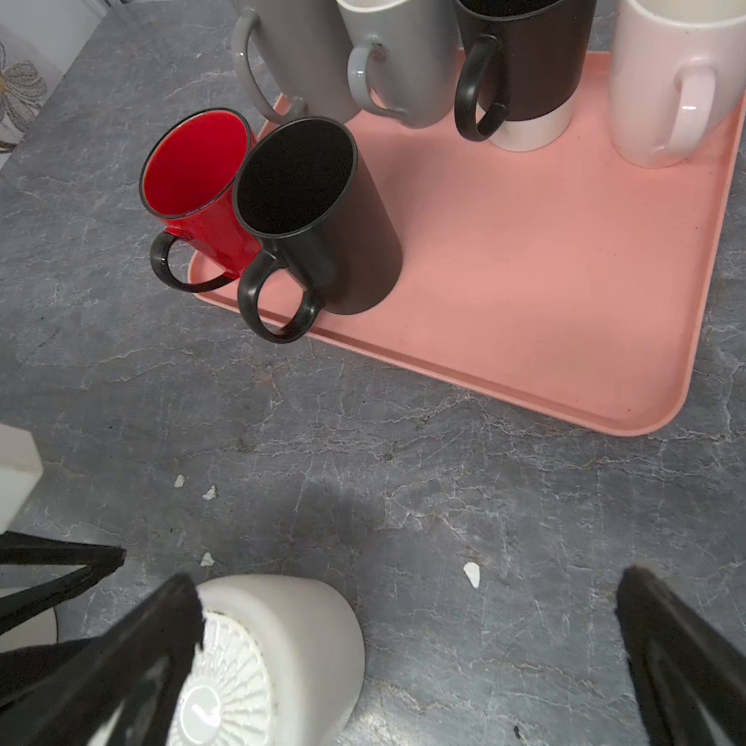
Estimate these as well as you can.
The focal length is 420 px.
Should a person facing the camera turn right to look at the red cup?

Yes

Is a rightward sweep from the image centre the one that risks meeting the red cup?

No

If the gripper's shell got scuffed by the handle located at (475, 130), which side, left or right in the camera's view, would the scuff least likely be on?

Left

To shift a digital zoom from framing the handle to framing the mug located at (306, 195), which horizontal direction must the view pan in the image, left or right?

Left

